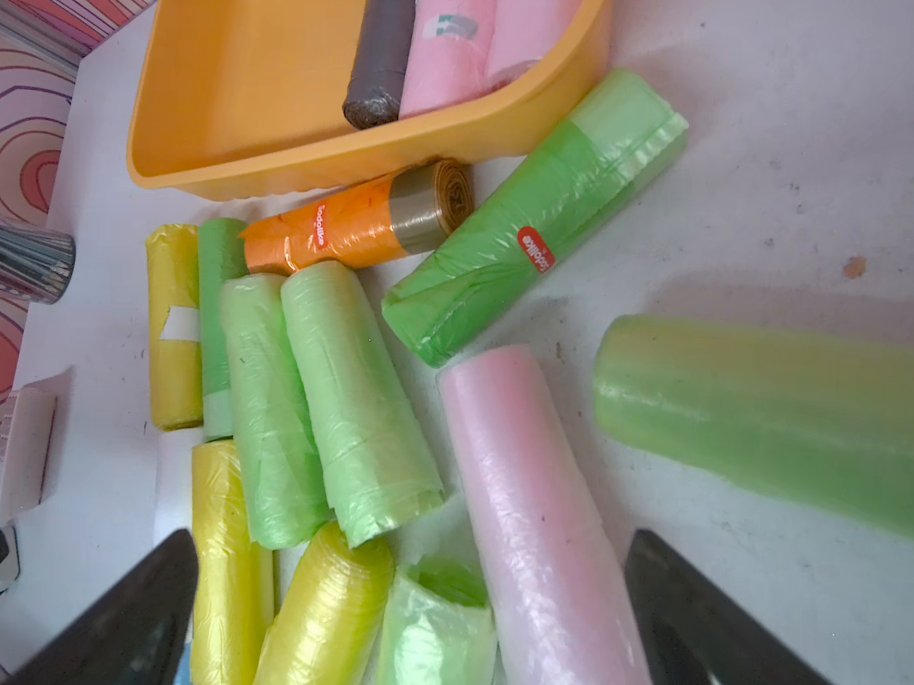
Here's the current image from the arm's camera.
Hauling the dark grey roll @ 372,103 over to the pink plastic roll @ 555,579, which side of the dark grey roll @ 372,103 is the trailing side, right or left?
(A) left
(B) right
(A)

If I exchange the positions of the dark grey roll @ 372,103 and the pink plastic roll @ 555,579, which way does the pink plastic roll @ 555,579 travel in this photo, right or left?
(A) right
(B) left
(B)

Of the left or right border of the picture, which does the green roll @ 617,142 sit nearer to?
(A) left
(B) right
(B)

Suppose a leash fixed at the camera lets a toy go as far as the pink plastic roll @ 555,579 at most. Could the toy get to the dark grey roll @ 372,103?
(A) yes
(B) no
(B)

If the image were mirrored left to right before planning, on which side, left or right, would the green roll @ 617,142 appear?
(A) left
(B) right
(A)

